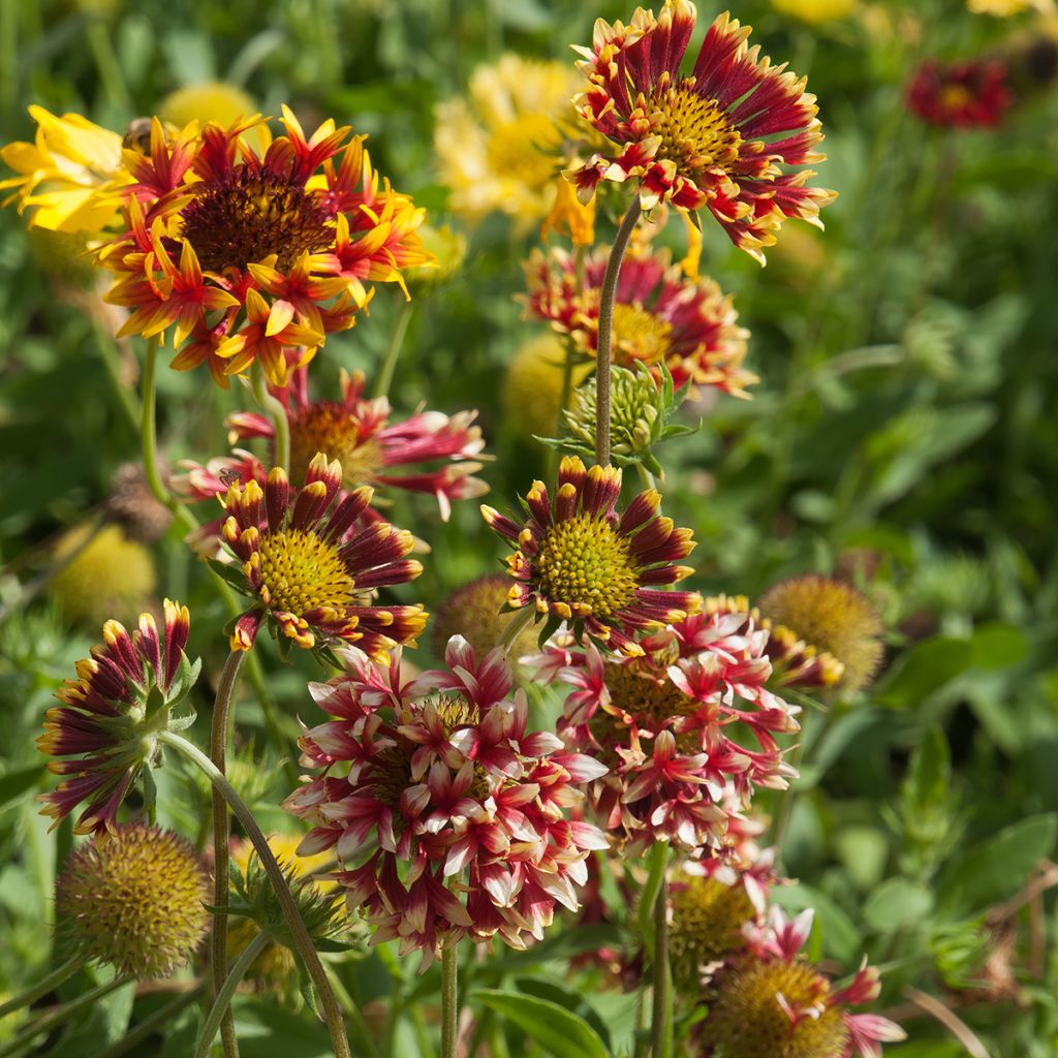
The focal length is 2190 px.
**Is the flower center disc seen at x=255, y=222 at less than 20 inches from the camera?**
yes

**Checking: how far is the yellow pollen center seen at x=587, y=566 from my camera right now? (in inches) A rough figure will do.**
roughly 13 inches

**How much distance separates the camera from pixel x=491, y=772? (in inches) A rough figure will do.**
roughly 13 inches

